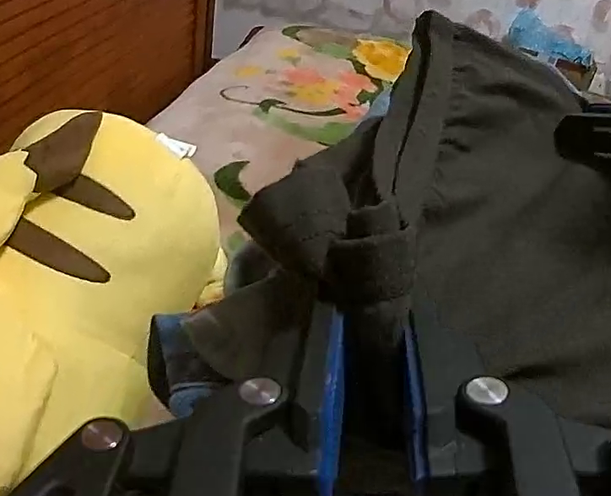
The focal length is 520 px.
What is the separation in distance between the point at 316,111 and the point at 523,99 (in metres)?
0.72

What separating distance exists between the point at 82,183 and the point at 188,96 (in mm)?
552

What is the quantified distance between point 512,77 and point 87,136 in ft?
1.12

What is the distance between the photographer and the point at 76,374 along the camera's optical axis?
34.3cm

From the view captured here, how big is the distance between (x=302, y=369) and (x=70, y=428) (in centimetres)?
30.7

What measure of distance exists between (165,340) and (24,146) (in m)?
0.35

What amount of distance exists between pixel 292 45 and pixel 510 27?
1.07 meters

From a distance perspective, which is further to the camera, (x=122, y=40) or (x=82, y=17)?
(x=122, y=40)

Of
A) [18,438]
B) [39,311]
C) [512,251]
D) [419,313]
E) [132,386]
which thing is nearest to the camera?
[419,313]

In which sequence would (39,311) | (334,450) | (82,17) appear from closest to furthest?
(334,450) → (39,311) → (82,17)

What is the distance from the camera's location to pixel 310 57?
3.643 ft

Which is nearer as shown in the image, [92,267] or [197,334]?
[197,334]

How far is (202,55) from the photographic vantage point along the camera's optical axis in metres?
1.13

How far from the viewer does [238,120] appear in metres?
0.82

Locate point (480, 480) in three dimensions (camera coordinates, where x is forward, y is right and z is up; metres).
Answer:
(0.069, 0.024, -0.035)

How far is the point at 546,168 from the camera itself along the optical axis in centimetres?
19.4

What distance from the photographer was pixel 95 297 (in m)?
0.39

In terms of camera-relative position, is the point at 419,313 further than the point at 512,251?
No

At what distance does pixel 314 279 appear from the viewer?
0.11 metres

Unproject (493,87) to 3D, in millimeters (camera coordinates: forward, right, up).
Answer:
(218, 86, 72)

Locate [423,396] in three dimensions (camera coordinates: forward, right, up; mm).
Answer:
(81, 18, -25)

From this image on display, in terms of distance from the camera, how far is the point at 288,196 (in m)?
0.12

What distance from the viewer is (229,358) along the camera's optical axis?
0.13 meters
